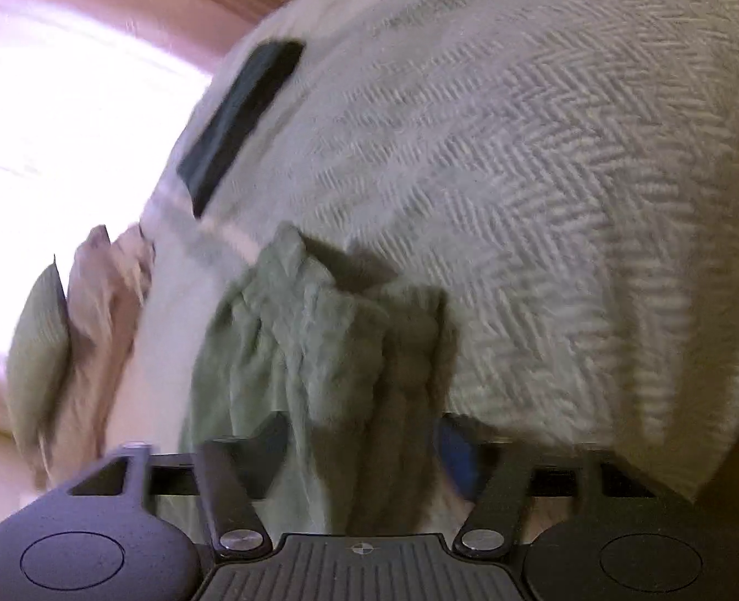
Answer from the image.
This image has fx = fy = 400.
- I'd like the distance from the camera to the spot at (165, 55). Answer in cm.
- Roughly 141.7 cm from the viewpoint.
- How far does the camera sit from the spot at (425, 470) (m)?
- 0.146 m, roughly.
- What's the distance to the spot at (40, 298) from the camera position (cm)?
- Estimated at 72.1 cm.
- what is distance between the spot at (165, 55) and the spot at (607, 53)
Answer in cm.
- Roughly 187.7 cm.
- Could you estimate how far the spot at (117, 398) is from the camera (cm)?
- It's 71.4 cm away.
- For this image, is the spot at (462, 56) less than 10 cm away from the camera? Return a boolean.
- False
